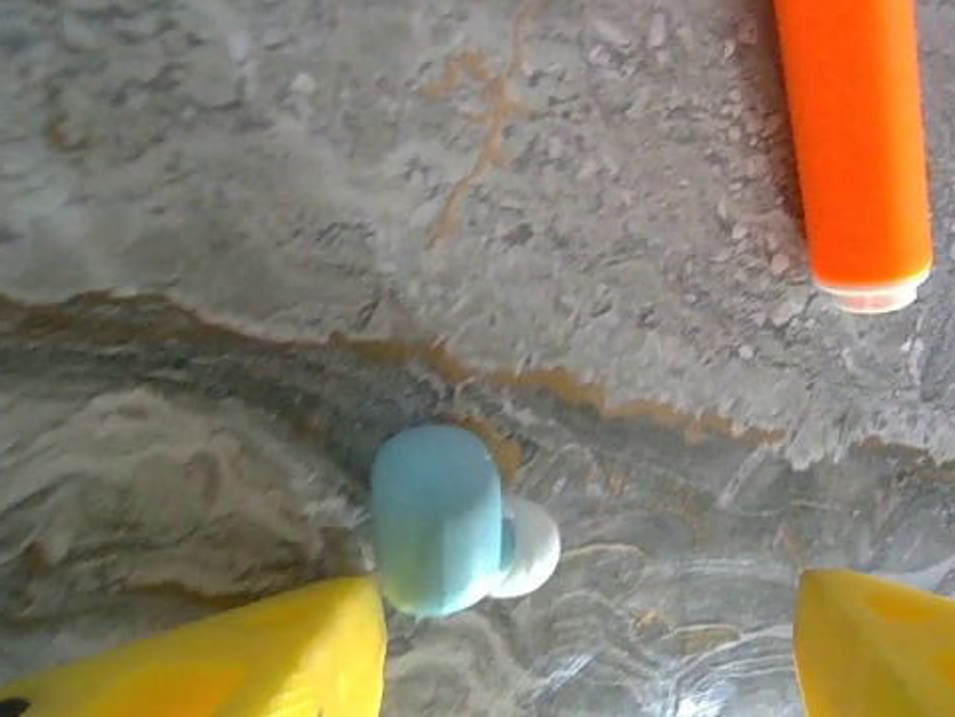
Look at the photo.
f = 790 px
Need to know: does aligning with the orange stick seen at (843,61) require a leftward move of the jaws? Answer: Nope.
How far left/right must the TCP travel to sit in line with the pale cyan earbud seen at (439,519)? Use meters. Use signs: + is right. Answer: -0.015
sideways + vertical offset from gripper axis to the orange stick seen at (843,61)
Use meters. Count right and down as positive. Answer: [0.031, -0.059]
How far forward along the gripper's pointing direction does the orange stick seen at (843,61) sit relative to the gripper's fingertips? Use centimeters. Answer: 2.9
